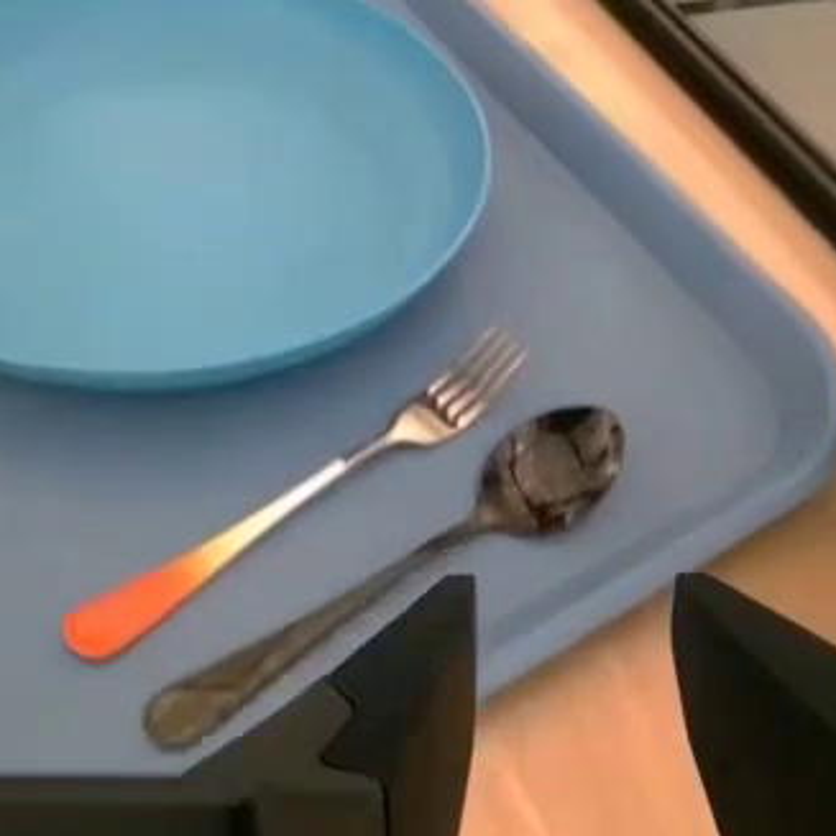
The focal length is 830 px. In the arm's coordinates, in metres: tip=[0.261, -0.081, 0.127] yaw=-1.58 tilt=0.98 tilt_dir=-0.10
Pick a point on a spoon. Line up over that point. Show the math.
Spoon: pixel (548, 476)
Where the gripper would land: (462, 824)
Gap right in the picture ≈ 0.023 m
Gap up in the picture ≈ 0.102 m
Picture right, in the arm's axes = (cos(yaw), sin(yaw)) = (cos(-1.58), sin(-1.58)) = (-0.009, -1.000)
Picture up, in the arm's axes = (-sin(yaw), cos(yaw)) = (1.000, -0.009)
Move = gap right × picture right + gap up × picture up = 0.023 × (-0.009, -1.000) + 0.102 × (1.000, -0.009) = (0.102, -0.024) m
Goal = tip + move = (0.261, -0.081) + (0.102, -0.024) = (0.363, -0.105) m
Distance to move = √(0.102² + (-0.024)²) = 0.105 m
Lined up already (within 0.02 m)? 0.105 ≥ 0.02, so no
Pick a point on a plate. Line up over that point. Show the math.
Plate: pixel (134, 193)
Where the gripper would land: (462, 824)
Gap right in the picture ≈ -0.138 m
Gap up in the picture ≈ 0.231 m
Picture right, in the arm's axes = (cos(yaw), sin(yaw)) = (cos(-1.58), sin(-1.58)) = (-0.009, -1.000)
Picture up, in the arm's axes = (-sin(yaw), cos(yaw)) = (1.000, -0.009)
Move = gap right × picture right + gap up × picture up = -0.138 × (-0.009, -1.000) + 0.231 × (1.000, -0.009) = (0.232, 0.136) m
Goal = tip + move = (0.261, -0.081) + (0.232, 0.136) = (0.493, 0.055) m
Distance to move = √(0.232² + 0.136²) = 0.269 m
Lined up already (within 0.02 m)? 0.269 ≥ 0.02, so no
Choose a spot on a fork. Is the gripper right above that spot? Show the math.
Fork: pixel (116, 617)
Where the gripper would land: (462, 824)
Gap right in the picture ≈ -0.100 m
Gap up in the picture ≈ 0.051 m
Picture right, in the arm's axes = (cos(yaw), sin(yaw)) = (cos(-1.58), sin(-1.58)) = (-0.009, -1.000)
Picture up, in the arm's axes = (-sin(yaw), cos(yaw)) = (1.000, -0.009)
Move = gap right × picture right + gap up × picture up = -0.100 × (-0.009, -1.000) + 0.051 × (1.000, -0.009) = (0.052, 0.100) m
Goal = tip + move = (0.261, -0.081) + (0.052, 0.100) = (0.313, 0.019) m
Distance to move = √(0.052² + 0.100²) = 0.113 m
Lined up (within 0.02 m)? 0.113 ≥ 0.02, so no
